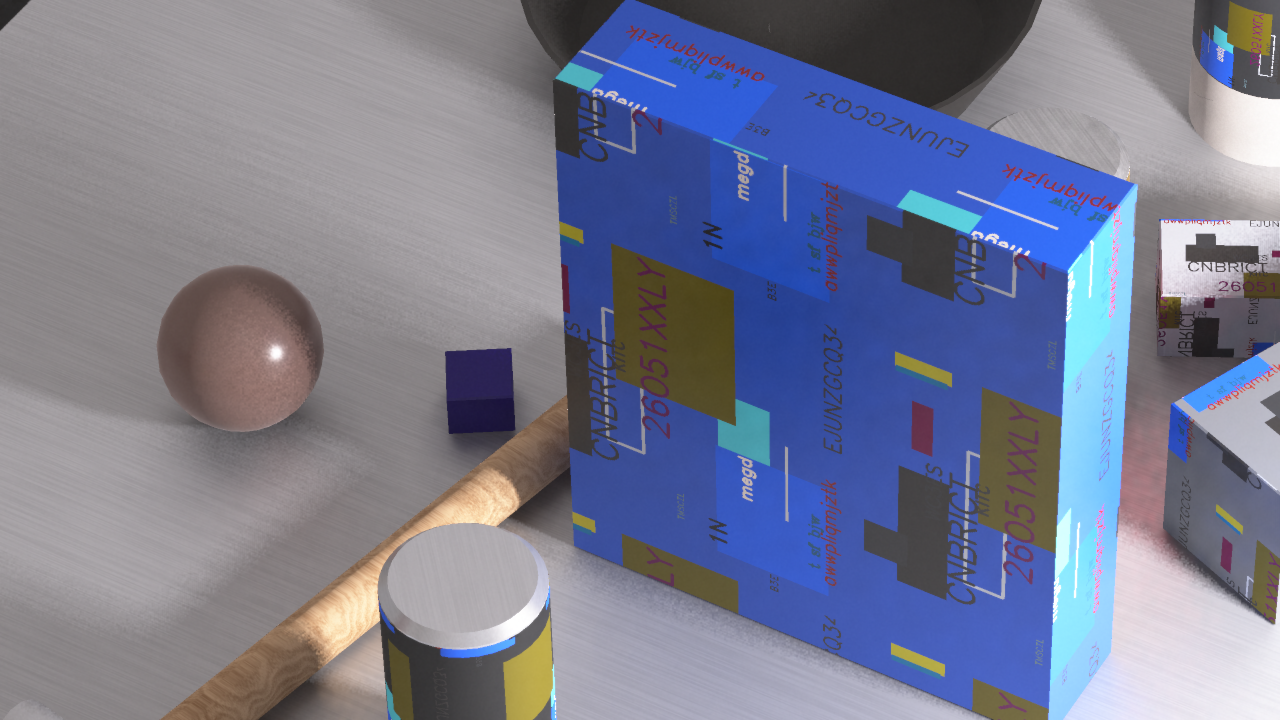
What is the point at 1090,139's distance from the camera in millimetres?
2221

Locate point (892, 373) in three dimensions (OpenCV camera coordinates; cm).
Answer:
(9.7, 0.5, 205.2)

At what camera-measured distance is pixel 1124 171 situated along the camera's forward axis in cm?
221.1

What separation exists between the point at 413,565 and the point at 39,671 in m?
0.211

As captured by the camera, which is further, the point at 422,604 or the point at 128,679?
the point at 128,679

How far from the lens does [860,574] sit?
7.023 ft

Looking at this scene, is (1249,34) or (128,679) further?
(1249,34)

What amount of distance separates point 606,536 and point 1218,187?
1.153ft

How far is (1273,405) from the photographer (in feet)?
7.134

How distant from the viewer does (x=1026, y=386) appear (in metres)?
2.016

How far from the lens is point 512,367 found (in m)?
2.291

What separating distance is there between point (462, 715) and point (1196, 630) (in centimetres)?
32.5

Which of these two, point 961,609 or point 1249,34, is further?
point 1249,34

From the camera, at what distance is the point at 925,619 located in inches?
84.13

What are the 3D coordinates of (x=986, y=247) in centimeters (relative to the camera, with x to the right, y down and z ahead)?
(12.8, -4.2, 197.9)

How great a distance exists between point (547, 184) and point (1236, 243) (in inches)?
12.32

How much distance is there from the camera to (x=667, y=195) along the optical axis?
2.056 meters
